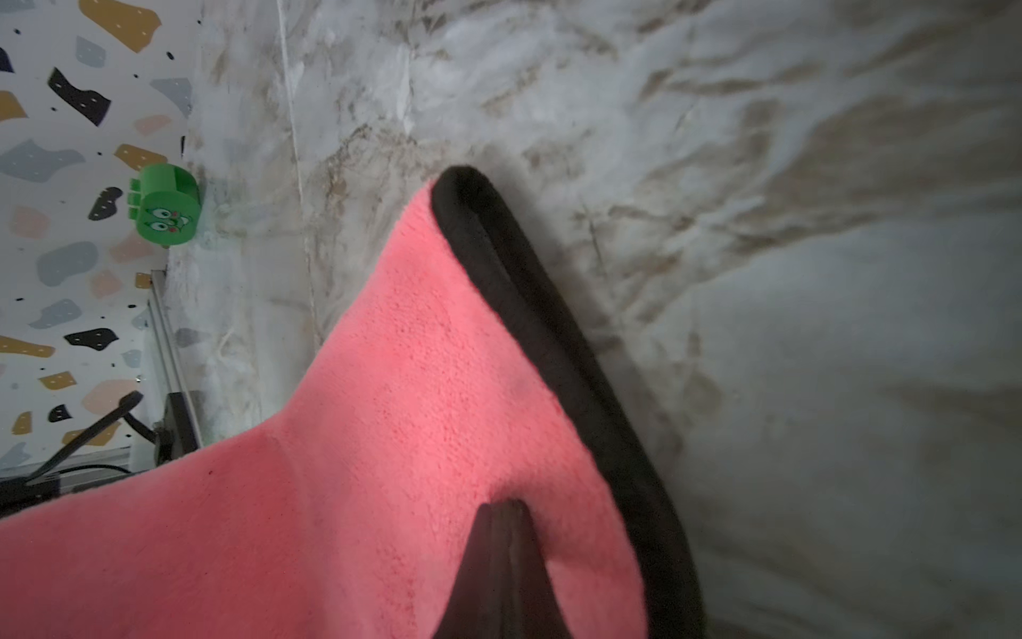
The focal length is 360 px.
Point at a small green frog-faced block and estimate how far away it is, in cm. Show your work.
Pixel: (165, 205)
Edge pixels: (164, 163), (164, 245)
Size in pixels = 245 - 163 = 82 px
Actual size ~ 6.8 cm
Distance = focal length * actual size / size in pixels = 360 * 6.8 / 82 = 29.9 cm
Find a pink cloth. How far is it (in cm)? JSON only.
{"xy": [264, 498], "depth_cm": 13.9}
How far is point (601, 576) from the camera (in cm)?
7.5
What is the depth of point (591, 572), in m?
0.076
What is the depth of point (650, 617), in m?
0.071
